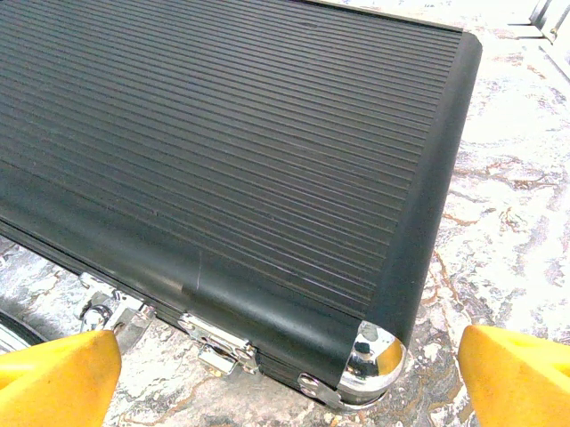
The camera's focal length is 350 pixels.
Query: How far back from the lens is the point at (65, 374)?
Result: 74 mm
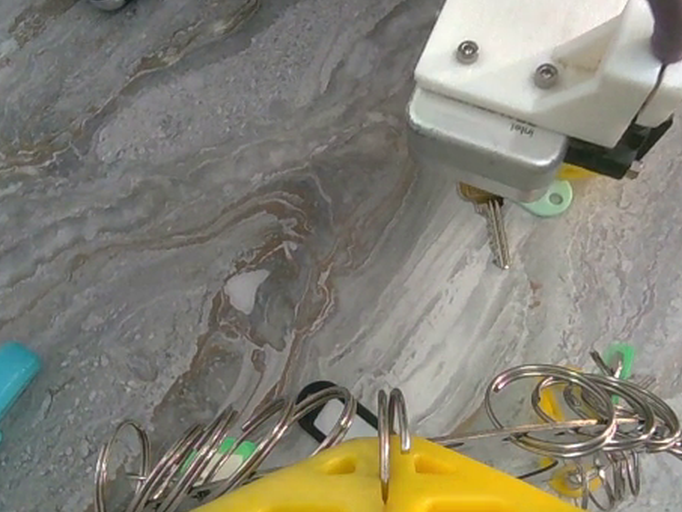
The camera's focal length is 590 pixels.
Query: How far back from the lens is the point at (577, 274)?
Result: 240 mm
